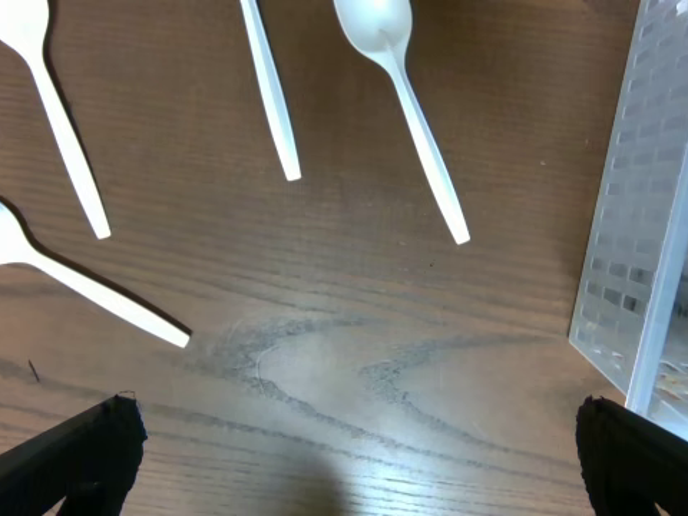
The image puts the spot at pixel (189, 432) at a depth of 283 millimeters.
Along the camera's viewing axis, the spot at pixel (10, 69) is 259 millimeters out.
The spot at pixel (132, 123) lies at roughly 260 millimeters from the camera.
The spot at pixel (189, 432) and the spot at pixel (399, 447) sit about 127 millimeters from each other.
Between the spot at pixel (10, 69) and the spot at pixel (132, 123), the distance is 73 millimeters.
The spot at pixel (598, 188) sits 258 millimeters from the camera.
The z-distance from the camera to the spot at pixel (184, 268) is 270 millimeters.
